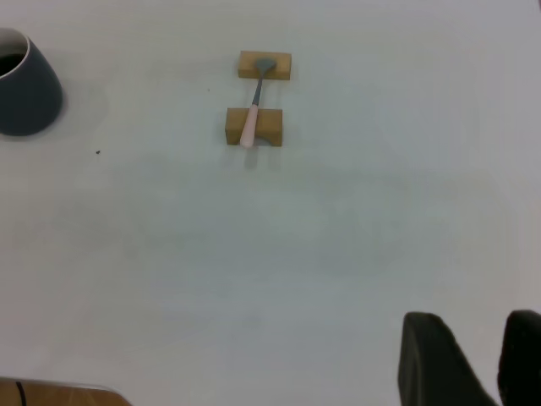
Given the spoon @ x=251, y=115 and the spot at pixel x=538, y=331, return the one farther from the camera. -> The spoon @ x=251, y=115
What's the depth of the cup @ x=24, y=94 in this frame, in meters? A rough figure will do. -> 0.51 meters
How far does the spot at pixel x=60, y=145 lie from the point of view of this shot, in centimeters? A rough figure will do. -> 56 centimeters
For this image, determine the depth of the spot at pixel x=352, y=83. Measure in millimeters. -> 608 millimeters
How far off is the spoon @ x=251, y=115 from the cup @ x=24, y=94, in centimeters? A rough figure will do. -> 22 centimeters
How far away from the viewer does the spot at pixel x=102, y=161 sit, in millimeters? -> 552 millimeters
